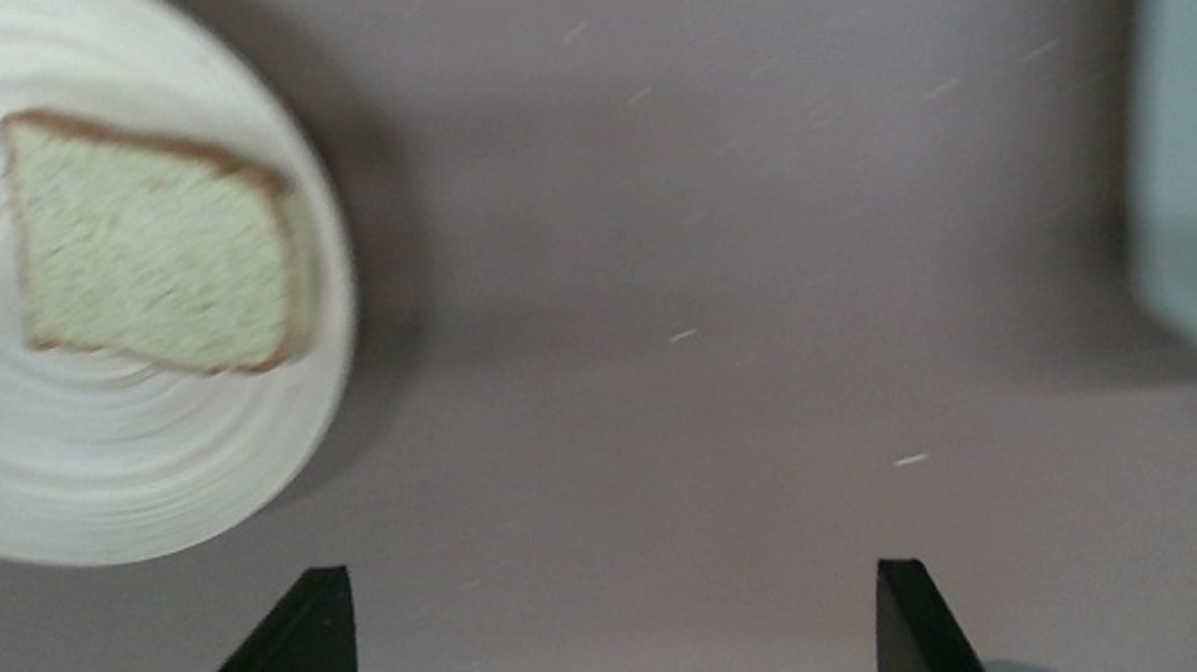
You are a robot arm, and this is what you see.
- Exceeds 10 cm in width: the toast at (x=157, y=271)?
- Yes
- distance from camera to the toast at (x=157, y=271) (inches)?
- 16.3 in, roughly.
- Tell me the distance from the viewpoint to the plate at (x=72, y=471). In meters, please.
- Close to 0.465 m.
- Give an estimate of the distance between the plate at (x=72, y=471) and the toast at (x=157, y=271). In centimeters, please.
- ~14.1 cm
